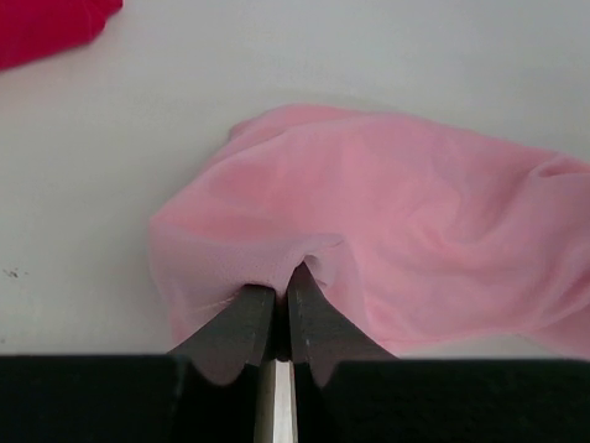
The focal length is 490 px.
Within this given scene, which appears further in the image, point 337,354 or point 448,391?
point 337,354

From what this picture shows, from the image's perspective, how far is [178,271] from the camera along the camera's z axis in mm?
174

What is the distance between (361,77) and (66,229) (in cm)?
22.0

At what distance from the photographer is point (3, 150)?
266 millimetres

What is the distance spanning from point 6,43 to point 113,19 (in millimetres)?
74

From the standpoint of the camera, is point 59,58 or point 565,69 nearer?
point 59,58

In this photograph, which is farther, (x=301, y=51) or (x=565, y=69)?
(x=565, y=69)

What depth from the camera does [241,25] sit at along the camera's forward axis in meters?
0.339

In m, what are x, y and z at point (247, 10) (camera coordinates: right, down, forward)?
(-0.034, -0.152, 0.346)

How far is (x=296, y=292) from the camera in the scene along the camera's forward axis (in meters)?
0.115

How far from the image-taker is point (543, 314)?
0.950ft

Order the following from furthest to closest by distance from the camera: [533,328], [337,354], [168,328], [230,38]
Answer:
[230,38] → [533,328] → [168,328] → [337,354]

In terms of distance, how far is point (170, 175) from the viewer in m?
0.283

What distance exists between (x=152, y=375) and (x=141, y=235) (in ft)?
0.802

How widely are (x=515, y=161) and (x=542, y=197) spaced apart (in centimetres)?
3.0

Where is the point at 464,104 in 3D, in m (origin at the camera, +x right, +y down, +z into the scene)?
(0.125, -0.086, 0.357)

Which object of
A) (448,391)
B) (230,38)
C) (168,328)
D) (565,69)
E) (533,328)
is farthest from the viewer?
(565,69)

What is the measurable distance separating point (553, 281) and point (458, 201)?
2.93 inches

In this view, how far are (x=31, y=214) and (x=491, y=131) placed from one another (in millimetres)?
306

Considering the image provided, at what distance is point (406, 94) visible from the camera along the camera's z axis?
0.349m

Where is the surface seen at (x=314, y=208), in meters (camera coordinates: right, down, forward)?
(0.011, -0.007, 0.269)

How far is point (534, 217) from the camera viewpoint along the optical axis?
310 millimetres

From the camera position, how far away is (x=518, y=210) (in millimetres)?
308
